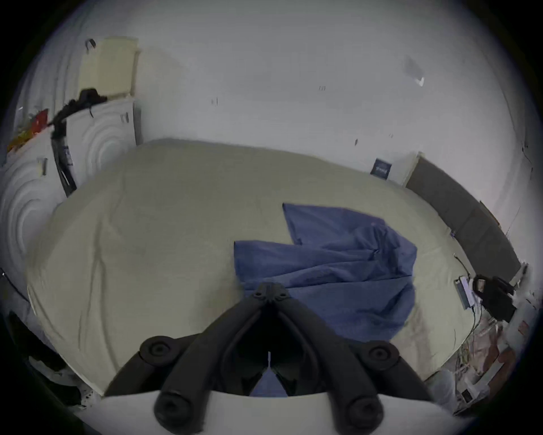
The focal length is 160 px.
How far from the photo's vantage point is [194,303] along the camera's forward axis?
0.213 metres

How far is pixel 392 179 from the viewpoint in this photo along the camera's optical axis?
3.578 ft

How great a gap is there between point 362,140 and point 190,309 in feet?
4.150

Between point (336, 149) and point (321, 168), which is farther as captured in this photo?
point (336, 149)

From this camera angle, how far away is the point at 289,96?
0.791m

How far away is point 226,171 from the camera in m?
0.575

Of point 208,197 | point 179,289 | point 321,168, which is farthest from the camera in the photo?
point 321,168

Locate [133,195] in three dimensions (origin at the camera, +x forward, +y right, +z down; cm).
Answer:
(37.1, -42.4, -6.9)

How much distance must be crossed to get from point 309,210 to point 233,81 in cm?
91.7

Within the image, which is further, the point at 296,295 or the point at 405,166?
the point at 405,166

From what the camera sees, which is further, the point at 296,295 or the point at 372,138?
the point at 372,138

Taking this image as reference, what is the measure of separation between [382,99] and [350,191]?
0.804 m

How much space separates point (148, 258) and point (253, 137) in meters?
0.942

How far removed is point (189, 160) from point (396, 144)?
4.533ft

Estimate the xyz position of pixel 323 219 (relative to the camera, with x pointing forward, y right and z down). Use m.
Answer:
(0.431, 0.144, 0.002)

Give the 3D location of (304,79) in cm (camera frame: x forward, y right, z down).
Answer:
(71.1, 19.5, -83.3)

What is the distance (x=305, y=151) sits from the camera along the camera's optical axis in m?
1.012

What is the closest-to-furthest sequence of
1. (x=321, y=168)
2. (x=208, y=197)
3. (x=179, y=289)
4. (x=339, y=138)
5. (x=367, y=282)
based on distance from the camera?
(x=179, y=289)
(x=367, y=282)
(x=208, y=197)
(x=321, y=168)
(x=339, y=138)

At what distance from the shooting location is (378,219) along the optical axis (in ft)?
1.573

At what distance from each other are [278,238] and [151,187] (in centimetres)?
43.3

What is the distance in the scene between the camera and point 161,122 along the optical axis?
0.838m

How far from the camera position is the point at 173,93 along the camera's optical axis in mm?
720

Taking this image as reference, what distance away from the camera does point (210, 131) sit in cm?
92.0
